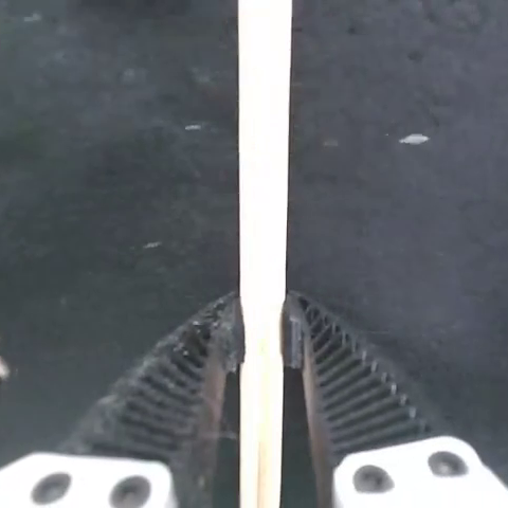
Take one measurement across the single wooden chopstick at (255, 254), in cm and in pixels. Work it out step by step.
Actual span: about 1.2 cm
Edges: (239, 254), (286, 254)
Apparent span = 286 - 239 = 47 px
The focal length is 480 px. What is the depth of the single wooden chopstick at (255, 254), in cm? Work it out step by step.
Distance = focal length * actual span / apparent span = 480 * 1.2 / 47 = 12.3 cm
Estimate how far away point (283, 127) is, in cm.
11.6
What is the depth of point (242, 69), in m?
0.114
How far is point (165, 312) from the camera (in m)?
0.127
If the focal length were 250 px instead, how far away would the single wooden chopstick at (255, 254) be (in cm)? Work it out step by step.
Distance = focal length * actual span / apparent span = 250 * 1.2 / 47 = 6.4 cm
